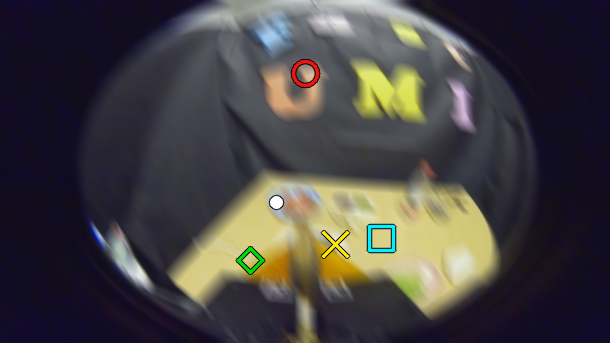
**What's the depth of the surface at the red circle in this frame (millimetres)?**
630

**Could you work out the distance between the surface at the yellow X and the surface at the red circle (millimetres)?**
844

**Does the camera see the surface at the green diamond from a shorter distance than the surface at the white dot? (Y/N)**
Y

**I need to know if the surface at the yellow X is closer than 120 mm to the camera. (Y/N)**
N

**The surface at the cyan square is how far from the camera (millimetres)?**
402

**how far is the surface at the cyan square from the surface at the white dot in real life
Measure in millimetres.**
414

